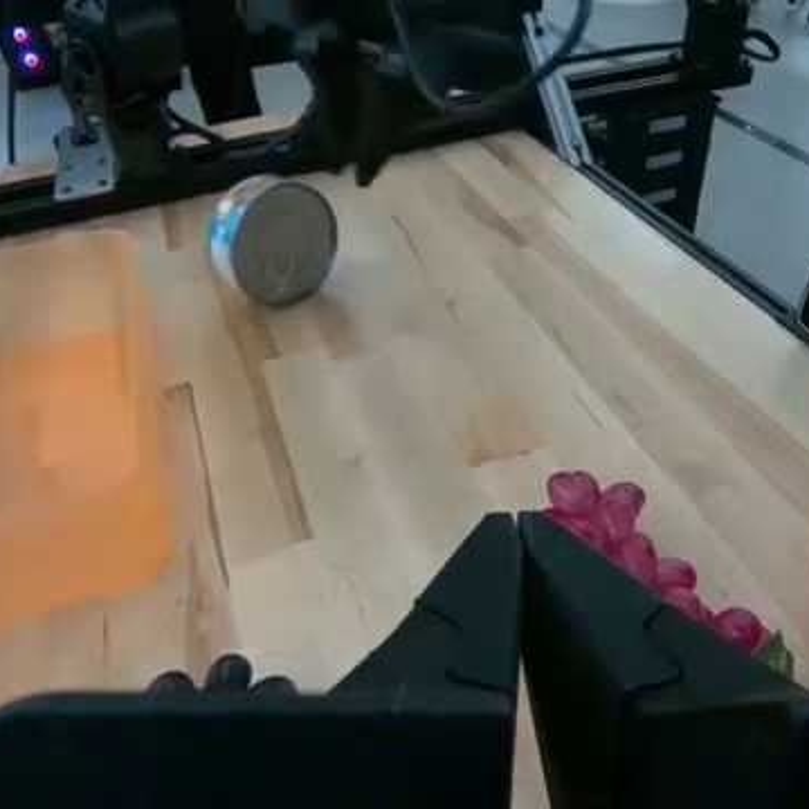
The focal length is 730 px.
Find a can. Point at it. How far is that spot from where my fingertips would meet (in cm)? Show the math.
Where the fingertips would meet: at (519, 539), depth ≈ 11.0 cm
Can: at (273, 216), depth ≈ 47.9 cm
Forward = object depth - fingertip depth = 47.9 - 11.0 = 36.9 cm
Right of the fingertips ≈ -12.8 cm
Down from the fingertips ≈ -14.7 cm
Distance = sqrt(forward^2 + right^2 + down^2) = sqrt(36.9^2 + (-12.8)^2 + (-14.7)^2) = 41.7 cm
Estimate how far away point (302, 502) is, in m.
0.376
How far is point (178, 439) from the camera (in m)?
0.418
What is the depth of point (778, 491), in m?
0.362
